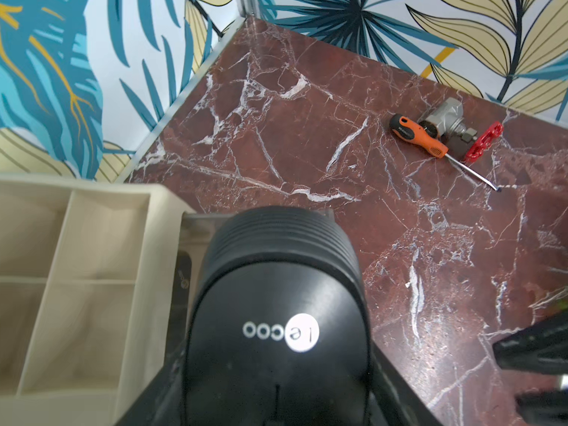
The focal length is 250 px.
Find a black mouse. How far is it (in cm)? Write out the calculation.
Location: (277, 291)
Opposite edges: (189, 317), (368, 317)
Size in the image = 368 - 189 = 179 px
True size ≈ 5.2 cm
Distance = focal length * true size / size in the image = 250 * 5.2 / 179 = 7.3 cm
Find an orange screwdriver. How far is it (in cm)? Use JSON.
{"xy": [421, 135], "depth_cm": 41.9}
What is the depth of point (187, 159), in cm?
47.4
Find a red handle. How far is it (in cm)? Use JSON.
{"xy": [484, 142], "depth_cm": 37.8}
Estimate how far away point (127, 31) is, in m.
0.409
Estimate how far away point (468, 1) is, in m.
0.396
